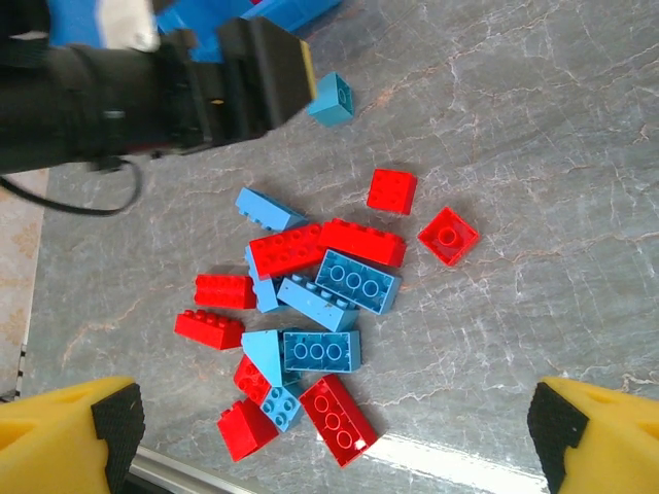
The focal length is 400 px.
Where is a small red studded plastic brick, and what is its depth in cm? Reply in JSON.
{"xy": [449, 237], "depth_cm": 29.8}
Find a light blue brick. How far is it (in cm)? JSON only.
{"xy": [367, 287], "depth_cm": 32.2}
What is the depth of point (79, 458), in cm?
7.2
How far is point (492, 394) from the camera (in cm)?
28.8
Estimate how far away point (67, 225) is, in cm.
56.6
